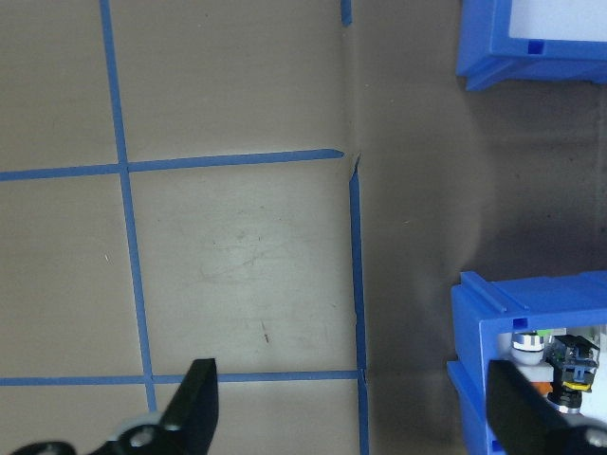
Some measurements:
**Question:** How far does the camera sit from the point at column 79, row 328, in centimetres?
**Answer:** Around 50.0cm

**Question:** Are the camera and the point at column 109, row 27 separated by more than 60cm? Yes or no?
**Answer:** No

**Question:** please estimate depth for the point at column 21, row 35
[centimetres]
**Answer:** Around 45.7cm

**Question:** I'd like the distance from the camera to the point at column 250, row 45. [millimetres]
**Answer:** Around 440mm

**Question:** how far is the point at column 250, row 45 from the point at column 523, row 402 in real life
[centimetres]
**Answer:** Around 41.4cm

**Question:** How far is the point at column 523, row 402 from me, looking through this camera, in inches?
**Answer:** Around 4.5in

